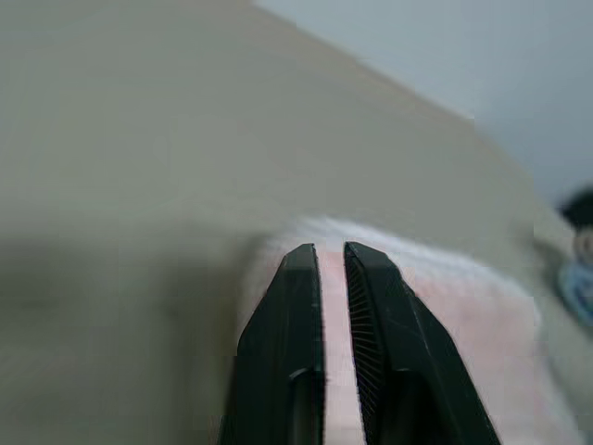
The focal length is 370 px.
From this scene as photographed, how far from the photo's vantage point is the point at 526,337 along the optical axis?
9.73 inches

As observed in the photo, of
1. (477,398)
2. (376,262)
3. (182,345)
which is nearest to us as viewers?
(477,398)

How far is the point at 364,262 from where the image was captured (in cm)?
8.1

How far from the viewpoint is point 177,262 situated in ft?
0.493

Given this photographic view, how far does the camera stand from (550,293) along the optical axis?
0.367 m

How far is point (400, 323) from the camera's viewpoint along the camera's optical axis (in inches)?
2.61

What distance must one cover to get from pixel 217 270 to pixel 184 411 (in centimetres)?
6.0

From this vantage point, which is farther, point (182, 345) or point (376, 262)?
point (182, 345)

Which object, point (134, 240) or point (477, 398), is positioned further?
point (134, 240)

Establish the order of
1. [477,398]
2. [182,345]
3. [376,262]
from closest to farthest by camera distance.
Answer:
[477,398] < [376,262] < [182,345]

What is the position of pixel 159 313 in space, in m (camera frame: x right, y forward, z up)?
(-0.049, 0.131, -0.032)

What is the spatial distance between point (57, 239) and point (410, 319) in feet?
0.410

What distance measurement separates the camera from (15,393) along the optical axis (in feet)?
0.311

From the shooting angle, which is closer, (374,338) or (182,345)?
(374,338)

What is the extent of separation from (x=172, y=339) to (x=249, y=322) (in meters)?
0.072

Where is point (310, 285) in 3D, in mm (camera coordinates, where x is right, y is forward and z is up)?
(3, 74, -12)

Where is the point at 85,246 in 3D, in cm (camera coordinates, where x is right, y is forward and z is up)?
(-7.8, 13.4, -0.8)

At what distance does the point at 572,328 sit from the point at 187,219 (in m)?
0.362

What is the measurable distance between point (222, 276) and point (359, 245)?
8.5cm

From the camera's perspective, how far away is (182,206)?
0.175m

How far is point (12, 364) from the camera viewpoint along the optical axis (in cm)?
9.8

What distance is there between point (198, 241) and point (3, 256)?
2.75 inches

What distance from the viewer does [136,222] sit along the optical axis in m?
0.154
